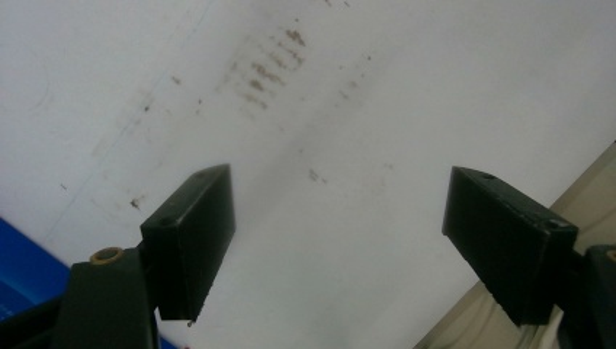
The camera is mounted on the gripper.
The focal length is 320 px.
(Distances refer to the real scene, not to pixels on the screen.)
From the spot at pixel (368, 144) to the spot at pixel (112, 58) it is 20.3cm.
The z-distance from the camera to the spot at pixel (368, 144) is 24.3cm.
Along the camera's viewing axis, the spot at pixel (112, 58) is 23.4cm out.
